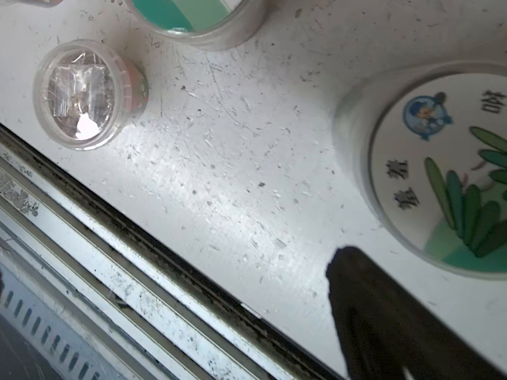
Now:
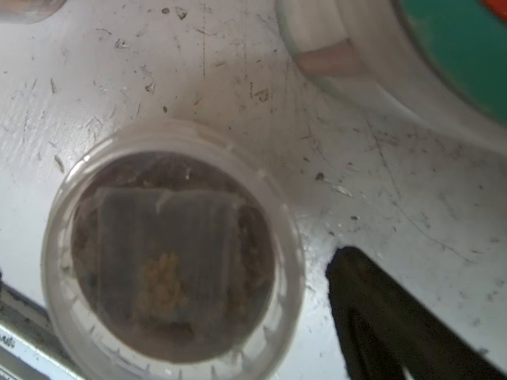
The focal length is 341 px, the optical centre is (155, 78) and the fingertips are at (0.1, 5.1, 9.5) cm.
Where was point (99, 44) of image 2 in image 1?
[80, 18]
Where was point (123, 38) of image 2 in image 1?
[92, 15]
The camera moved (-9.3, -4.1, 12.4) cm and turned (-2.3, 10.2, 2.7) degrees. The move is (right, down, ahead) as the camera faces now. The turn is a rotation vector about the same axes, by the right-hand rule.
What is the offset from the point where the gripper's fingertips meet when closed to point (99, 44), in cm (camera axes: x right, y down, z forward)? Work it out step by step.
Match in image 1: (80, 18)
Lens distortion: small
With the camera's turn undone = (80, 18) rotated by (2.3, -10.2, -2.7) degrees = (9, 5)
Parallax in x = 9 - 99 = -90 px
Pixels from centre = 9 - 155 = -146 px
Depth = (focal length * move right - pixels from centre * move ahead) / parallax = (341 * (-9.3) - (-146) * 12.4) / (-90) = (-3171.3 - (-1810.4)) / (-90) = -1360.9 / (-90) = 15.1 cm
Right of the camera = (x - centre x) * depth / focal length = (99 - 155) * 15.1 / 341 = -2.5 cm
Down from the camera = (y - centre y) * depth / focal length = (44 - 78) * 15.1 / 341 = -1.5 cm
From the fingertips = (right, down, depth) - fingertips = (-2.5, -1.5, 15.1) - (0.1, 5.1, 9.5) = (-2.6, -6.6, 5.6) cm
Between the fingers? no
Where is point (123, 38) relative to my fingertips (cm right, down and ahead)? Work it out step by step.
Match in image 1: (92, 15)
Lens distortion: small
With the camera's turn undone = (92, 15) rotated by (2.3, -10.2, -2.7) degrees = (22, 2)
Parallax in x = 22 - 123 = -101 px
Pixels from centre = 22 - 155 = -133 px
Depth = (focal length * move right - pixels from centre * move ahead) / parallax = (341 * (-9.3) - (-133) * 12.4) / (-101) = (-3171.3 - (-1649.2)) / (-101) = -1522.1 / (-101) = 15.1 cm
Right of the camera ≈ -1.4 cm
Down from the camera ≈ -1.6 cm
From the fingertips = (right, down, depth) - fingertips = (-1.4, -1.6, 15.1) - (0.1, 5.1, 9.5) = (-1.5, -6.7, 5.6) cm
Between the fingers? no
